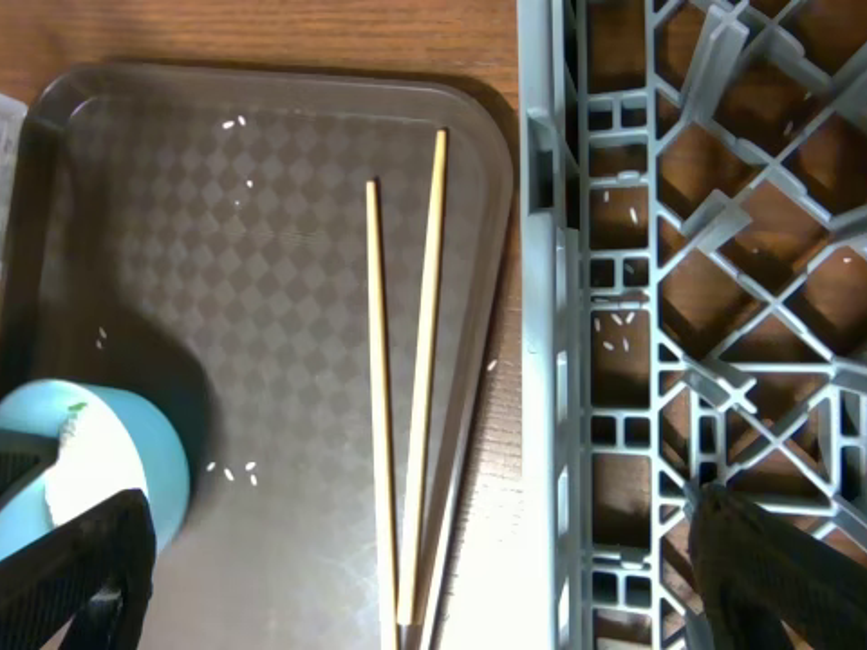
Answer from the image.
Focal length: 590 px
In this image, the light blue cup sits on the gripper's left.
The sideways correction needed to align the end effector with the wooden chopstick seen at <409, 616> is 0.9 cm to the left.
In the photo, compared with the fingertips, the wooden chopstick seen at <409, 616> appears lower.
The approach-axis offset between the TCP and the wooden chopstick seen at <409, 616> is 12.8 cm.
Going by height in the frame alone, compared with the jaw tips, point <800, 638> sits lower.
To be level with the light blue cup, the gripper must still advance 20.2 cm.
